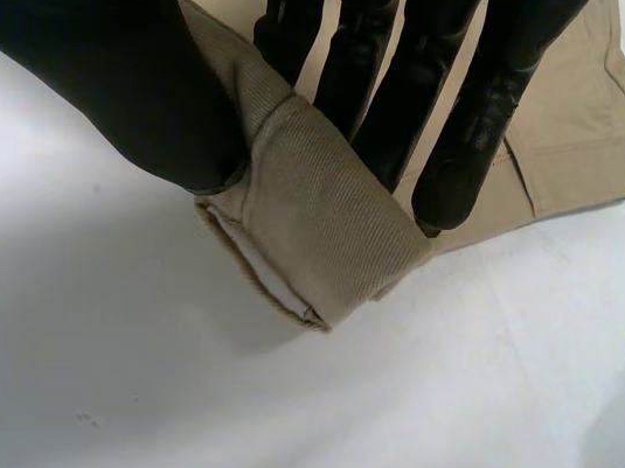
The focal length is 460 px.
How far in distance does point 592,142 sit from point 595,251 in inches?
3.00

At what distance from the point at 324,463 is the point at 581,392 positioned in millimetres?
167

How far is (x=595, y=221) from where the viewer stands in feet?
1.03

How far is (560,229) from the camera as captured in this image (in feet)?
0.96

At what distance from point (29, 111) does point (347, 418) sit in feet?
0.57

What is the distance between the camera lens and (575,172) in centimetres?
30.5

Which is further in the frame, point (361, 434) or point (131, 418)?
point (361, 434)

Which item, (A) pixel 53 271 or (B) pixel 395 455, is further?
(B) pixel 395 455

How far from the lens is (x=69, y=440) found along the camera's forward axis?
14.8 centimetres

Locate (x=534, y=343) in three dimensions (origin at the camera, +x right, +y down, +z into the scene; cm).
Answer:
(12.2, 6.0, 25.7)

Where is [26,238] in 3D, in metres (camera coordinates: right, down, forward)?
(-0.098, 0.002, 0.155)

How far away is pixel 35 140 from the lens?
164mm

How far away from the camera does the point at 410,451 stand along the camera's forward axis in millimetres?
203

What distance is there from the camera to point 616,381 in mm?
281

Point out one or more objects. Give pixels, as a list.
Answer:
- cloth (318,219)

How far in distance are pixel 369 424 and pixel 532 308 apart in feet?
0.41

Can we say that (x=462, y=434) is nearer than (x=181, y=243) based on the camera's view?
No

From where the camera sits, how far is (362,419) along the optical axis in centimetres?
19.6
